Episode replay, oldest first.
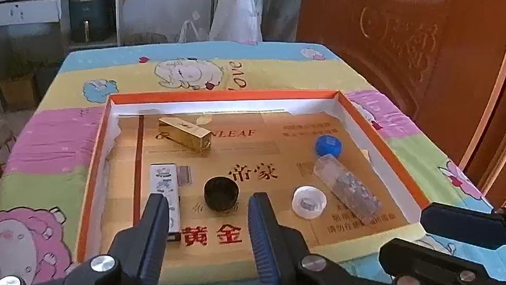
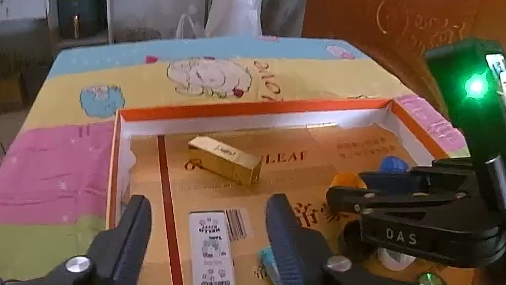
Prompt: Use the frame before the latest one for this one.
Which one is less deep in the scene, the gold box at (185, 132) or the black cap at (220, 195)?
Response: the black cap

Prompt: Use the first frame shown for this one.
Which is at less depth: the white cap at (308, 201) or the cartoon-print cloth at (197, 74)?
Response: the white cap

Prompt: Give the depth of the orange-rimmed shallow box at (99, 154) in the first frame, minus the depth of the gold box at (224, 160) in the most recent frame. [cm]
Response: 4.5 centimeters

